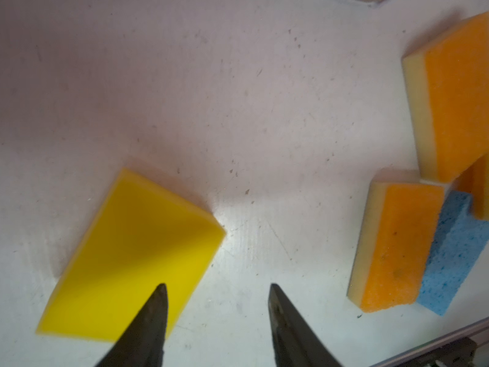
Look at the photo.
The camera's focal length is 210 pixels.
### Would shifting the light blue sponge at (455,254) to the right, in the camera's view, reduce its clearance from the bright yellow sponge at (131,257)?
no

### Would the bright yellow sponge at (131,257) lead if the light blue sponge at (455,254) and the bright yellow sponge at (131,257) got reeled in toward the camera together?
yes

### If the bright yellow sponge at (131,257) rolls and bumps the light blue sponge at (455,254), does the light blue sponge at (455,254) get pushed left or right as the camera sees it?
right

